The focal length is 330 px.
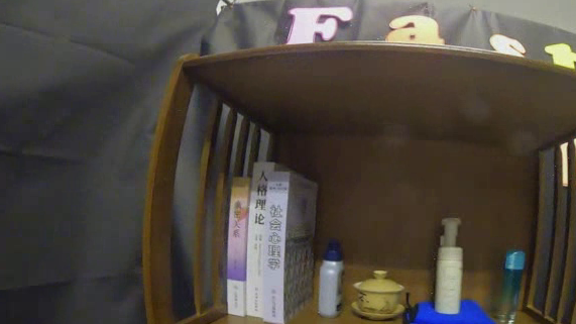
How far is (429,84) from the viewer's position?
35.8cm

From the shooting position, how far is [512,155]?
0.533 m

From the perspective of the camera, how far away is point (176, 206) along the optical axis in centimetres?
95.5

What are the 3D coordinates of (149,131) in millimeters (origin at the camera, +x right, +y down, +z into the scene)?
(-461, -139, 1034)

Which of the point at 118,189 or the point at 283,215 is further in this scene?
the point at 118,189

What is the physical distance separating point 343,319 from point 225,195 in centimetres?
28.2

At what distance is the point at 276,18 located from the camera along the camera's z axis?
4.424ft

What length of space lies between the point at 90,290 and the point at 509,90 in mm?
1013

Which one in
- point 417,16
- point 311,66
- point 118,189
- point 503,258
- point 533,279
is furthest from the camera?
point 417,16

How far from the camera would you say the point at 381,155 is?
2.018 feet

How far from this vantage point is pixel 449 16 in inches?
47.36

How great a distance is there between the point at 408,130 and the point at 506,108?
202 millimetres

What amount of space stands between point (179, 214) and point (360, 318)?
681 mm

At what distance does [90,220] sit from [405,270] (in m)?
0.819

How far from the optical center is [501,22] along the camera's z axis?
3.769 ft

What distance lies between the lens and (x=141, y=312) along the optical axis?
2.647 feet

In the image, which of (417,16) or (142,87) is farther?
(417,16)

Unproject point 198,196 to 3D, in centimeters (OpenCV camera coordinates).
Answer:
(-12.0, 4.6, 42.8)

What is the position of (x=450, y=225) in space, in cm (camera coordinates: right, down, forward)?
(26.1, 11.1, 47.8)

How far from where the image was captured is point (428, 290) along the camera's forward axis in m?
0.521

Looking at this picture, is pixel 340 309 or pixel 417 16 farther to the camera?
pixel 417 16

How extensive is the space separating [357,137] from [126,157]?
0.702 meters

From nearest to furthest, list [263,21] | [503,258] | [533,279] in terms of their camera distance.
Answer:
[533,279] → [503,258] → [263,21]
